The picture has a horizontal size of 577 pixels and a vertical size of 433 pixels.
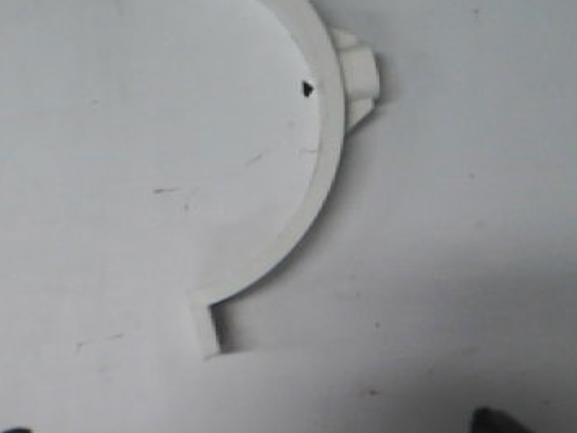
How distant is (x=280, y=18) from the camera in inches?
10.99

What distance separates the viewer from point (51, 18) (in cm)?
27.7

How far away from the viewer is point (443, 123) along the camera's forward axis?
0.913 feet

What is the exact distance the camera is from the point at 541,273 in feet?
0.89

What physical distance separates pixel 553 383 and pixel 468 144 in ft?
0.28

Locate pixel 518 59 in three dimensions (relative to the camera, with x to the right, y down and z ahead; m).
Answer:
(0.078, -0.053, 0.282)

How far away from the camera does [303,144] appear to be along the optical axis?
0.904 feet

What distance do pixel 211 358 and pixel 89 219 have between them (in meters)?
0.06

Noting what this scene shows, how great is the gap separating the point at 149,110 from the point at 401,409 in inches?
5.15

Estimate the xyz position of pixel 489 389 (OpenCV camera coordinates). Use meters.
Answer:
(0.066, 0.057, 0.266)

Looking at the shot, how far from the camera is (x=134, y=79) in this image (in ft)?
0.90

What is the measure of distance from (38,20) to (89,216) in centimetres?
7.0

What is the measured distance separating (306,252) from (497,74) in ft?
0.29

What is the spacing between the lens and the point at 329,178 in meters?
0.26

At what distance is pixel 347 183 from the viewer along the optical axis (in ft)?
0.90

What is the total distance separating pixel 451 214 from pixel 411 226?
0.01 m

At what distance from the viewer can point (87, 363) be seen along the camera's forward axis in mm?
261

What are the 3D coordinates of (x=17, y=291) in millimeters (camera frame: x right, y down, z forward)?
(-90, 25, 263)
